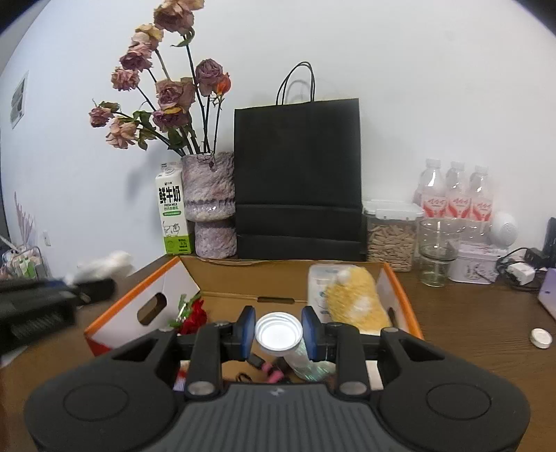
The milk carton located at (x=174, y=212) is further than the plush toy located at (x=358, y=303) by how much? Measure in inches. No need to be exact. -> Something like 14 inches.
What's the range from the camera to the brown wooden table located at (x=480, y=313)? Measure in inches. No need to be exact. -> Roughly 12 inches from the viewpoint.
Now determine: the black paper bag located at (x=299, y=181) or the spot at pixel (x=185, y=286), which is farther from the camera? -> The black paper bag located at (x=299, y=181) is the farther one.
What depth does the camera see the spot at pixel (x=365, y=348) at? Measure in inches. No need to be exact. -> It's 3 inches away.
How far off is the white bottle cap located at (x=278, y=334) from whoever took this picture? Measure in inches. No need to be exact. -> It's about 5 inches away.
